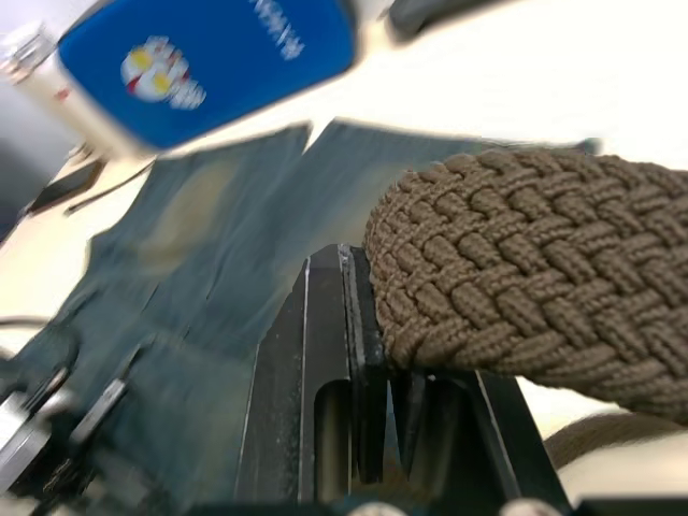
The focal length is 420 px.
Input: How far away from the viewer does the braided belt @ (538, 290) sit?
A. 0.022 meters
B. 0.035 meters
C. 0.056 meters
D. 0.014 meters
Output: C
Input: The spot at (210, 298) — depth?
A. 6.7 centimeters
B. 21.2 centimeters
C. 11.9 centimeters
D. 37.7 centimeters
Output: D
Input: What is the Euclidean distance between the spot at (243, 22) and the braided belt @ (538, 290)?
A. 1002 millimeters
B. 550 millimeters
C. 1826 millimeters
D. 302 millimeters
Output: B
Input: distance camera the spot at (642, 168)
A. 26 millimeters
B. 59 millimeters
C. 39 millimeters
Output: B
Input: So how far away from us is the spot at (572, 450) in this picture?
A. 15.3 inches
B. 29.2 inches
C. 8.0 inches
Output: C
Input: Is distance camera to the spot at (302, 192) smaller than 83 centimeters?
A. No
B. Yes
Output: B
